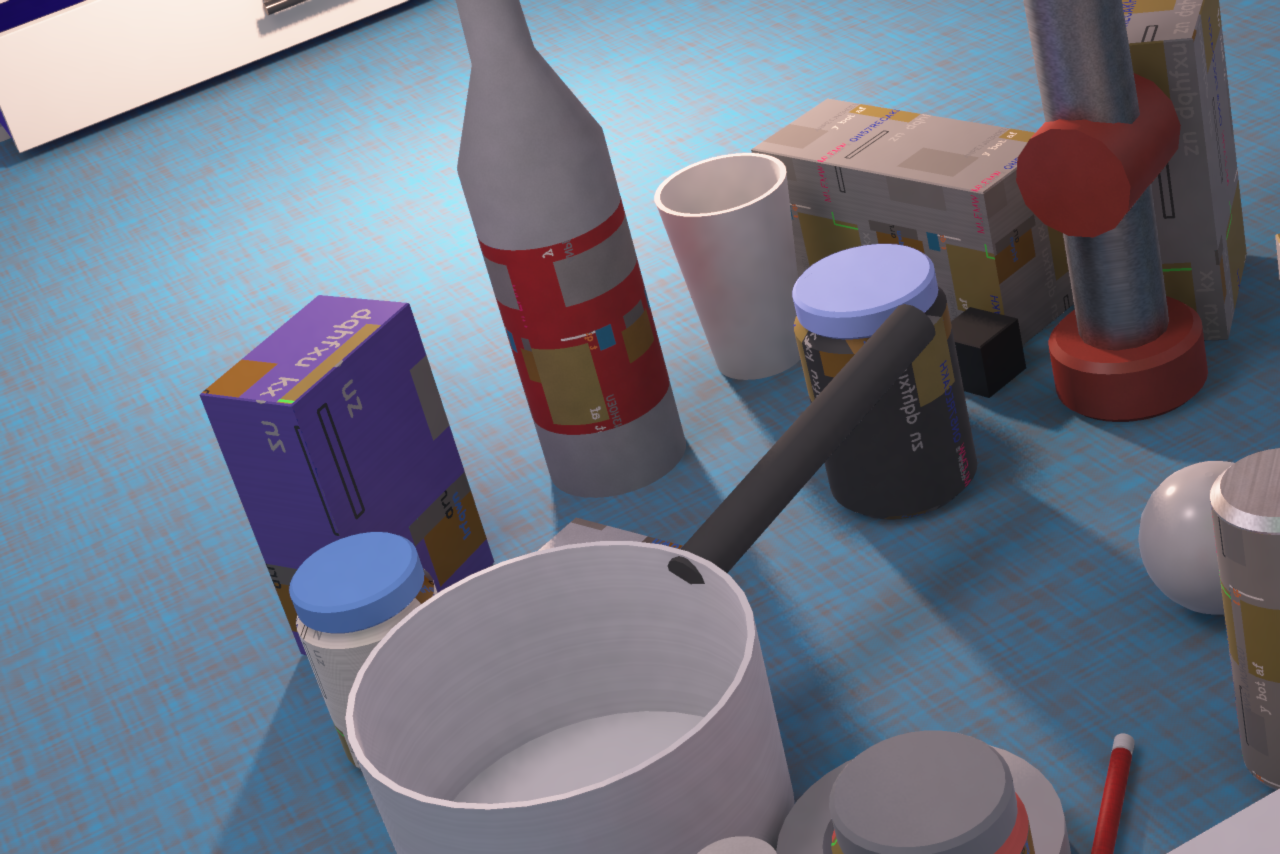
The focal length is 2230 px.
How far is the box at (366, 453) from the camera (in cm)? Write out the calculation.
Physical size ≈ 10.8 cm
Endpoints: (242, 502), (447, 422)
Apparent size = √((447 - 242)² + (502 - 422)²) = 220 px
Distance = focal length × physical size / apparent size = 2230 × 10.8 / 220 = 109.5 cm
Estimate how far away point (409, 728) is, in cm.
95.9
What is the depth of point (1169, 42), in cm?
108.6
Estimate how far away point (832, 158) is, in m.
1.234
